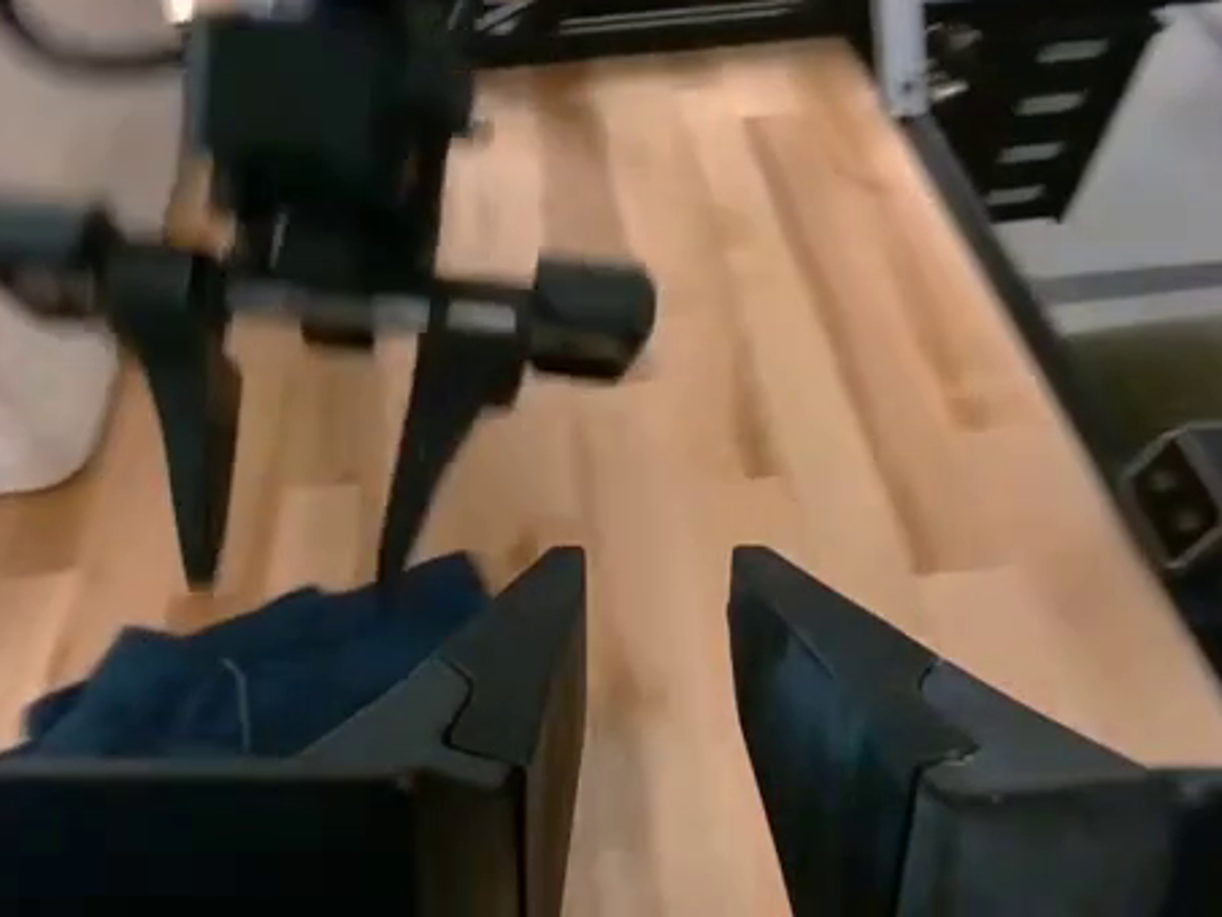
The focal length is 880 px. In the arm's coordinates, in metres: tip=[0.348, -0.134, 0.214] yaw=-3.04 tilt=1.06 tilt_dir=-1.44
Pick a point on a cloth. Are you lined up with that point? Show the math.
Cloth: pixel (233, 688)
Going straight down, the gripper lands: below the picture
Gap right in the picture: about -0.137 m
Gap up in the picture: about 0.068 m
Picture right, in the arm's axes = (cos(yaw), sin(yaw)) = (cos(-3.04), sin(-3.04)) = (-0.995, -0.101)
Picture up, in the arm's axes = (-sin(yaw), cos(yaw)) = (0.101, -0.995)
Move = gap right * picture right + gap up * picture up = -0.137 * (-0.995, -0.101) + 0.068 * (0.101, -0.995) = (0.143, -0.054) m
New position = tip + move = (0.348, -0.134) + (0.143, -0.054) = (0.491, -0.188) m
Length of the move = sqrt(0.143^2 + (-0.054)^2) = 0.153 m
Lined up (within 0.02 m)? 0.153 >= 0.02, so no
